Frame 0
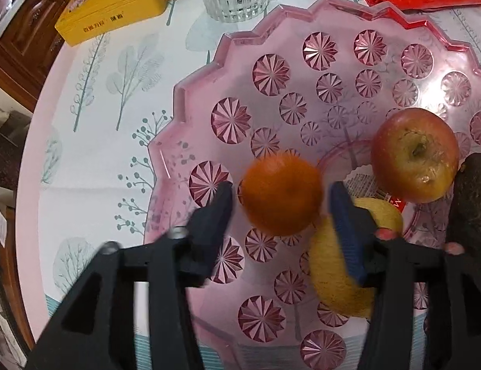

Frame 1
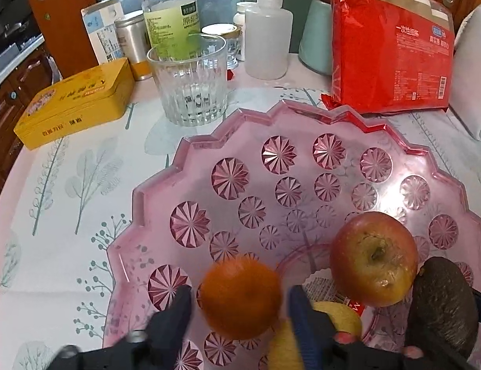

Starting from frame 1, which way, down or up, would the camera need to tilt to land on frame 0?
Down
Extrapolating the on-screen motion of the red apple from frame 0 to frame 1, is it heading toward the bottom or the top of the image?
The bottom
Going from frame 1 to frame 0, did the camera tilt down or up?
Down
